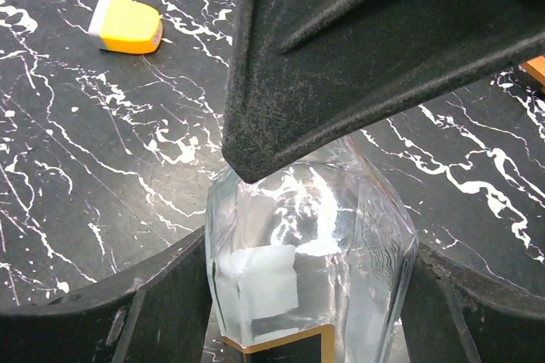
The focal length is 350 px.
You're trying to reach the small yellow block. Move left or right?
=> left
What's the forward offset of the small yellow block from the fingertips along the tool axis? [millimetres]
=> 222
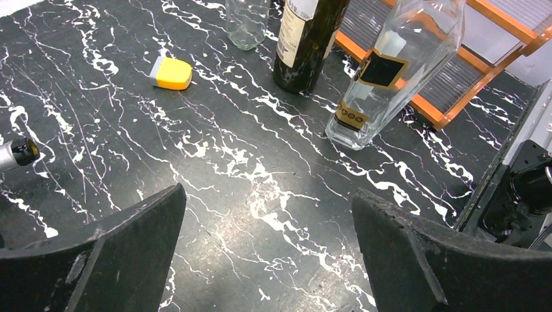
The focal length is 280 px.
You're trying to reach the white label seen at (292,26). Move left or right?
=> right
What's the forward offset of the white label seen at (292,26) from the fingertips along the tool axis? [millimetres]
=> 262
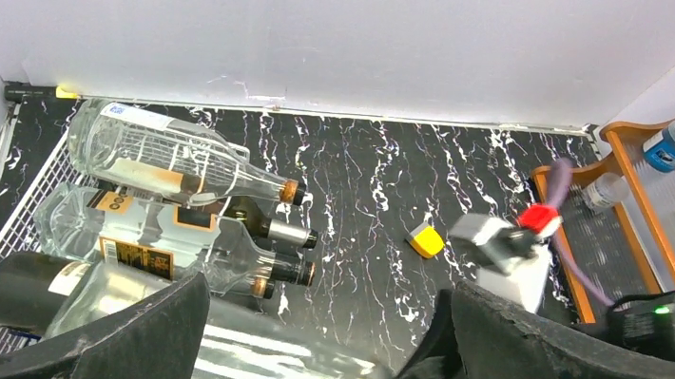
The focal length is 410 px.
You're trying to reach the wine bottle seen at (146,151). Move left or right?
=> left
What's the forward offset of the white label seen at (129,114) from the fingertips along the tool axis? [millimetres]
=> 297
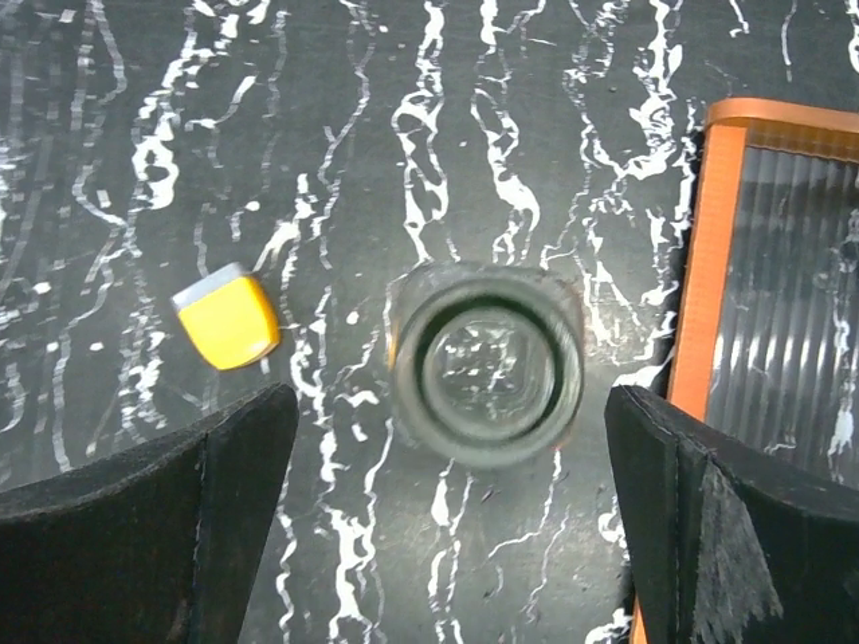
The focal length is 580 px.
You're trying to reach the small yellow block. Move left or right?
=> left
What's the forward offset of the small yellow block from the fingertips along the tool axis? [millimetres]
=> 137
